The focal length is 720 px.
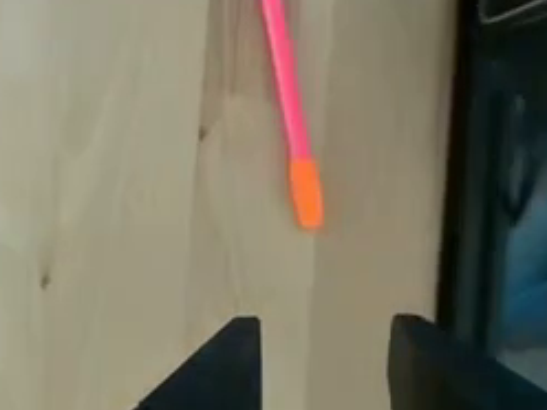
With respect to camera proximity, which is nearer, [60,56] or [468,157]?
[60,56]

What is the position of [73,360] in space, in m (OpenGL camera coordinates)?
(-0.072, -0.056, -0.253)

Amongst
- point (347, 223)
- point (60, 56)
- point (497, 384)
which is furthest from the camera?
point (347, 223)

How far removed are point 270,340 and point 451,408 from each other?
19.6 cm

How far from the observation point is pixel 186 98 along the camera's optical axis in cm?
26.5

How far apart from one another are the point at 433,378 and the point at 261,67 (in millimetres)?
204

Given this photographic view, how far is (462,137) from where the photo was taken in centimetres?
28.6

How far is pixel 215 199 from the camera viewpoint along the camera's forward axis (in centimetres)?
26.6

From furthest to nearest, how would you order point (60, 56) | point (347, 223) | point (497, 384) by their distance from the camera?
point (347, 223) → point (60, 56) → point (497, 384)

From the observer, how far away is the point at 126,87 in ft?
0.854

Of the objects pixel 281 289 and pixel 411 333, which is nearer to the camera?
pixel 411 333

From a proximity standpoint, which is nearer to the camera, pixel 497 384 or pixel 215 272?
pixel 497 384

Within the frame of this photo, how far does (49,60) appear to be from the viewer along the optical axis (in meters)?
0.255

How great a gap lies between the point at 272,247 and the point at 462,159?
8.4 cm

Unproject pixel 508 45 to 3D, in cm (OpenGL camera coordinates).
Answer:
(8.7, 5.9, -26.9)

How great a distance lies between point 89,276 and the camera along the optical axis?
25.6 cm

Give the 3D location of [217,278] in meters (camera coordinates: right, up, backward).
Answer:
(-0.021, -0.028, -0.265)

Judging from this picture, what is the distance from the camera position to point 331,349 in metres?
0.274

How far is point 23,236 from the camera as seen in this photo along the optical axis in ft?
0.823

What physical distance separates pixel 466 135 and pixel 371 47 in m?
0.051

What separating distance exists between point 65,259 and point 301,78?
0.363 feet

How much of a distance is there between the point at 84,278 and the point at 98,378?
0.119 feet

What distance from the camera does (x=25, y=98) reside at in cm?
25.3
